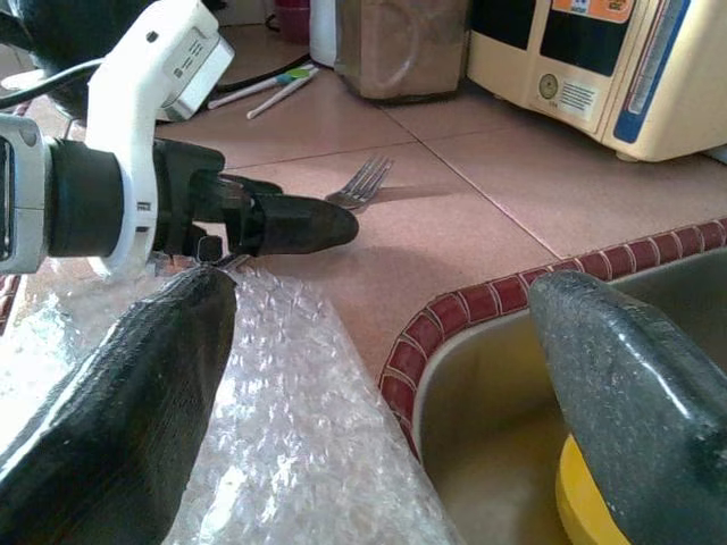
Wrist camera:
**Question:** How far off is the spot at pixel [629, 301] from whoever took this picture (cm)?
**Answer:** Its depth is about 7.6 cm.

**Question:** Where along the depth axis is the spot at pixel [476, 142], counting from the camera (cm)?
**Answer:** I'd estimate 38.0 cm.

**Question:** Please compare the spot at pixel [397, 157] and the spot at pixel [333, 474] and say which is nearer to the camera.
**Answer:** The spot at pixel [333, 474] is the nearer one.

